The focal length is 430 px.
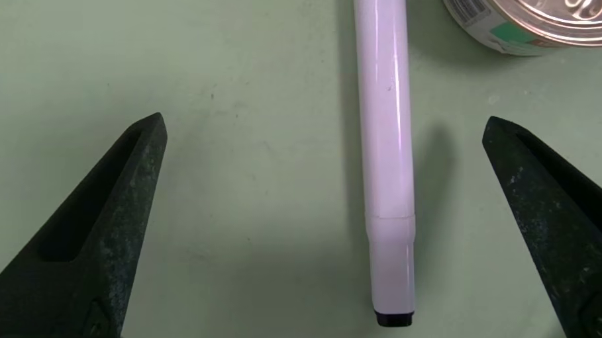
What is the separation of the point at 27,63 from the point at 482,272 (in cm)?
17.8

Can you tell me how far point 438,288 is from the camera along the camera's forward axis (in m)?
0.151

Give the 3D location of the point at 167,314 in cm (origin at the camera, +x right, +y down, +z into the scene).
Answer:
(-4.9, 5.3, 15.8)

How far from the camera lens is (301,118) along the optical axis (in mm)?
147

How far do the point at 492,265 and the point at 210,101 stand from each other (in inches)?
4.44

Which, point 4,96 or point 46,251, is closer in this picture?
point 46,251

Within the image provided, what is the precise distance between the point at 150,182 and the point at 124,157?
0.010 m

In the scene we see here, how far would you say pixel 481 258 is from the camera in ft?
0.488

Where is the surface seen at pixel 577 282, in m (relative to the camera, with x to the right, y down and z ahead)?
(0.054, 0.022, 0.084)

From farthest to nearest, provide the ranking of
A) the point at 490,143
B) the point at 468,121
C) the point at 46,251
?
1. the point at 468,121
2. the point at 490,143
3. the point at 46,251

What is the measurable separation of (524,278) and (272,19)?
0.406ft

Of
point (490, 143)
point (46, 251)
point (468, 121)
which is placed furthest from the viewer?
point (468, 121)

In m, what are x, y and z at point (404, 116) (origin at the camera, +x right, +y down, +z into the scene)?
(0.032, -0.017, 0.133)

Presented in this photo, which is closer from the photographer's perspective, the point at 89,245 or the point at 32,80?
the point at 89,245

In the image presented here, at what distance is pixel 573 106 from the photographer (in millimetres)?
142

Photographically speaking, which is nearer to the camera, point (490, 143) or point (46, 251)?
point (46, 251)

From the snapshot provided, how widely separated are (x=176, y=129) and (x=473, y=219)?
108 mm

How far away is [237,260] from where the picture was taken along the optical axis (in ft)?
0.505

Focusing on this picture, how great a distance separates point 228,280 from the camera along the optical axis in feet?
0.508

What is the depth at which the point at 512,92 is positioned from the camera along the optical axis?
14.2cm

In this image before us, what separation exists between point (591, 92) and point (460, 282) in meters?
0.077

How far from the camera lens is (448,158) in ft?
0.478

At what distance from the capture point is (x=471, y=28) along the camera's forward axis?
132 millimetres
